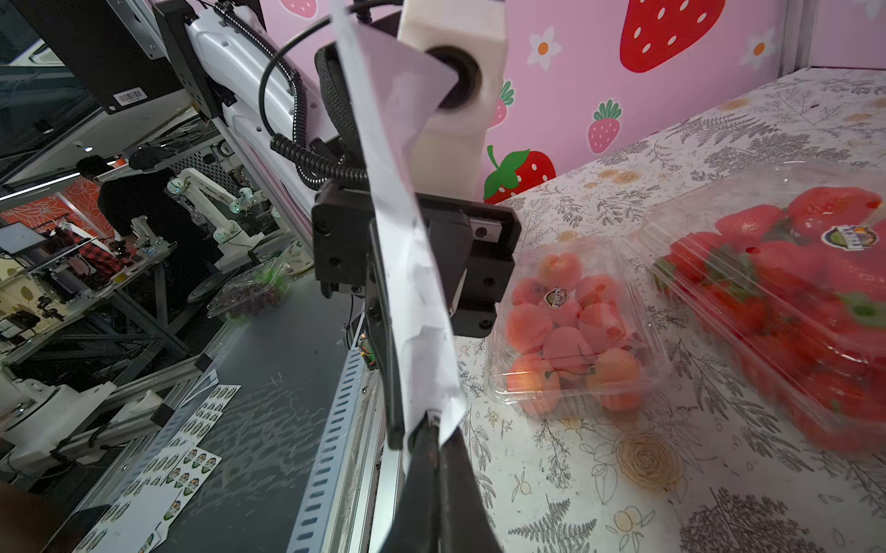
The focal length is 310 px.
### Still short of the strawberry box at <764, 248> after the jaws advance 10 in straight ahead?
No.

### How far apart sideways are the gripper tips and the strawberry box at <764, 248>, and in what direction? (in inches) No need to be exact.
Right: 10 in.

